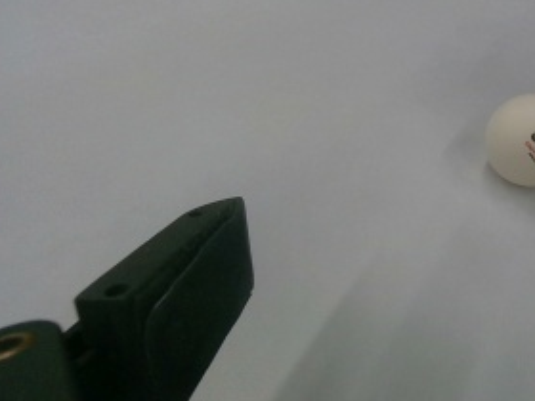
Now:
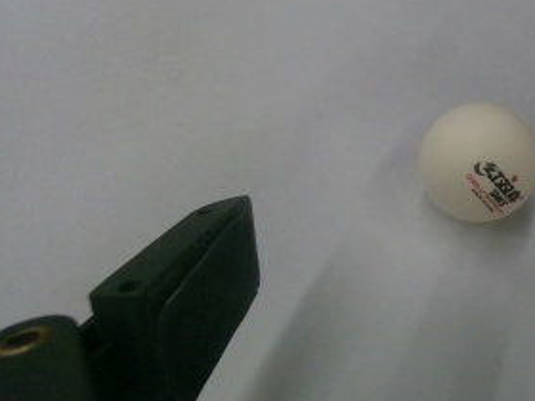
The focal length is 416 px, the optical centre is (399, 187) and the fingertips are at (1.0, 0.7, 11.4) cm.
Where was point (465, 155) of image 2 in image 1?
[524, 128]
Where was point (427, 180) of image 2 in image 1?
[490, 150]
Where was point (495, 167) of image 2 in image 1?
out of view
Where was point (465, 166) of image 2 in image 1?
[524, 136]
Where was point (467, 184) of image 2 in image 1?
[524, 149]
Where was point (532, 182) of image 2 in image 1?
out of view
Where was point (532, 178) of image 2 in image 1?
out of view
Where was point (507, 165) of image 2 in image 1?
out of view
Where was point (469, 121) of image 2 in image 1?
[527, 104]
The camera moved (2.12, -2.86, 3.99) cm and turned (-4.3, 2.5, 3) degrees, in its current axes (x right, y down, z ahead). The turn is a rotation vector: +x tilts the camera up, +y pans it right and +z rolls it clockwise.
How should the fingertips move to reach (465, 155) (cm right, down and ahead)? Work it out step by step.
In image 1: (524, 128)
Lens distortion: small
Corrected for the turn = (524, 128) rotated by (4.3, -2.5, -3) degrees = (502, 91)
Disparity in y = 91 - 155 = -64 px
Pixels from centre = 91 - 187 = -96 px
Depth = (focal length * move down - pixels from centre * move ahead) / disparity = (416 * (-2.86) - (-96) * 3.99) / (-64) = (-1189.76 - (-383.04)) / (-64) = -806.72 / (-64) = 12.6 cm
Right of the camera = (x - centre x) * depth / focal length = (465 - 399) * 12.6 / 416 = 2.0 cm
Down from the camera = (y - centre y) * depth / focal length = (155 - 187) * 12.6 / 416 = -1.0 cm
From the fingertips = (right, down, depth) - fingertips = (2.0, -1.0, 12.6) - (1.0, 0.7, 11.4) = (1.0, -1.7, 1.2) cm
Between the fingers? no
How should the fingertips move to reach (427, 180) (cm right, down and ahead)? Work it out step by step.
In image 1: (490, 150)
Lens distortion: small
Corrected for the turn = (490, 150) rotated by (4.3, -2.5, -3) degrees = (469, 114)
Disparity in y = 114 - 180 = -66 px
Pixels from centre = 114 - 187 = -73 px
Depth = (focal length * move down - pixels from centre * move ahead) / disparity = (416 * (-2.86) - (-73) * 3.99) / (-66) = (-1189.76 - (-291.27)) / (-66) = -898.49 / (-66) = 13.6 cm
Right of the camera = (x - centre x) * depth / focal length = (427 - 399) * 13.6 / 416 = 0.9 cm
Down from the camera = (y - centre y) * depth / focal length = (180 - 187) * 13.6 / 416 = -0.2 cm
From the fingertips = (right, down, depth) - fingertips = (0.9, -0.2, 13.6) - (1.0, 0.7, 11.4) = (-0.1, -0.9, 2.2) cm
Between the fingers? no
